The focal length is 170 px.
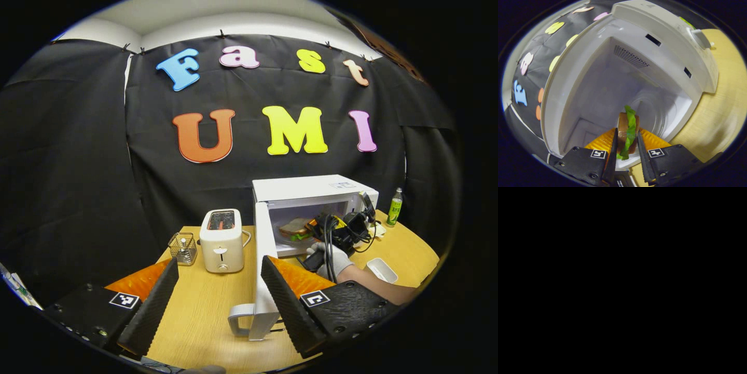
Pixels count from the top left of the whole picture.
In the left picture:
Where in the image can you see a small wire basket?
[182,248]

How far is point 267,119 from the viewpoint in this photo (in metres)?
0.778

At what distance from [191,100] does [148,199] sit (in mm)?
616

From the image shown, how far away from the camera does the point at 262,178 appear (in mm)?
827

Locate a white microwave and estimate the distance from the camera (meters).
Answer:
(312, 189), 0.500 meters

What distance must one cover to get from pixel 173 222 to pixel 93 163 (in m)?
0.528

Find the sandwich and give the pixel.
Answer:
(294, 227)

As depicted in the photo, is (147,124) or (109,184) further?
(147,124)

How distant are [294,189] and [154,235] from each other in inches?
29.67

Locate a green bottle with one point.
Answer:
(394, 206)

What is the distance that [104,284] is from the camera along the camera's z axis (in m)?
0.422

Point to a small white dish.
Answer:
[381,270]

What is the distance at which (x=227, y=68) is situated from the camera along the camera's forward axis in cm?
67.6

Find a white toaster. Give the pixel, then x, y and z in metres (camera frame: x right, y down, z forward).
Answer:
(221, 241), at (-0.066, 0.158, 0.396)

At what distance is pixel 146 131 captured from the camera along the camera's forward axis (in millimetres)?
639

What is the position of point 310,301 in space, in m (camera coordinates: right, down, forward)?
(0.038, 0.071, 0.067)

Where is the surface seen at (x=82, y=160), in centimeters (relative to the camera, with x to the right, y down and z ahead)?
(-64.6, -12.7, 39.4)

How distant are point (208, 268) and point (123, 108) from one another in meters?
0.867

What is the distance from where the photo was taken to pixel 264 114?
2.528 feet

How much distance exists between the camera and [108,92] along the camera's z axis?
0.439 meters

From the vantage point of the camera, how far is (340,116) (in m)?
0.779

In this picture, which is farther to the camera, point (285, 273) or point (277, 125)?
point (277, 125)

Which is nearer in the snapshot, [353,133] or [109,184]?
[109,184]
